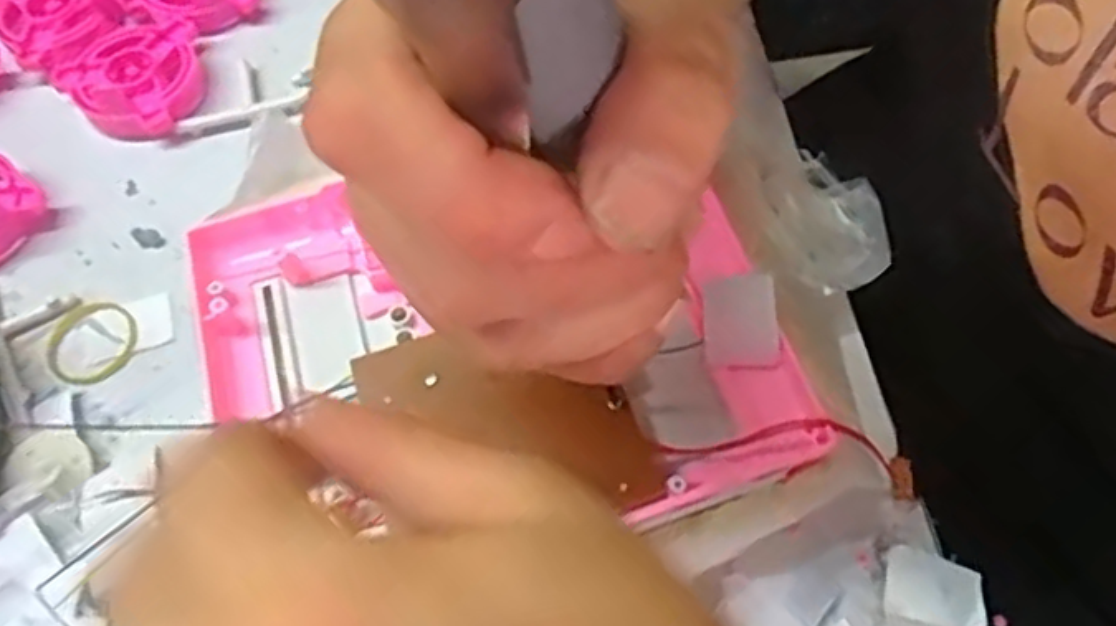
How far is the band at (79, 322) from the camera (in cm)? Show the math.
Edges: (44, 350), (140, 350)
True size ≈ 3.3 cm
Apparent size = 140 - 44 = 96 px
Focal length ≈ 950 px
Depth = focal length × true size / apparent size = 950 × 3.3 / 96 = 32.7 cm
